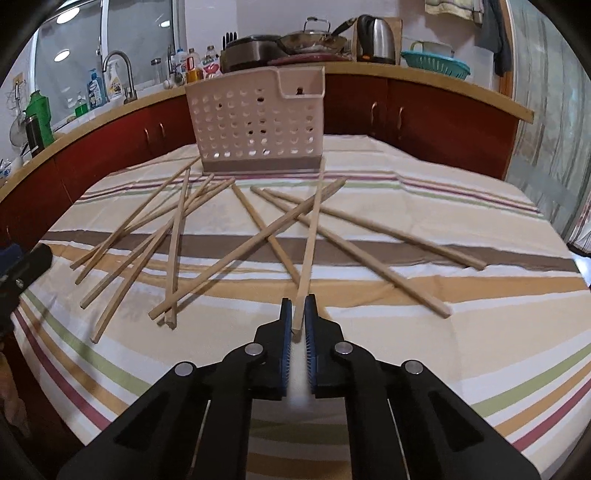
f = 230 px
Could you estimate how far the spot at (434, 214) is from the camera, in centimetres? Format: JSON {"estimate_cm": 21.1}
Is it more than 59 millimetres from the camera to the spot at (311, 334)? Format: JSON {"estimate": true}
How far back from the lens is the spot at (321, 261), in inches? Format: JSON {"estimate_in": 6.8}
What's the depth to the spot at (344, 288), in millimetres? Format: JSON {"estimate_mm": 153}
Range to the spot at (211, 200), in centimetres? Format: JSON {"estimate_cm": 25.7}
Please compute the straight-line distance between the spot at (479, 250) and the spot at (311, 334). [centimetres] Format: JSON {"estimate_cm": 19.3}
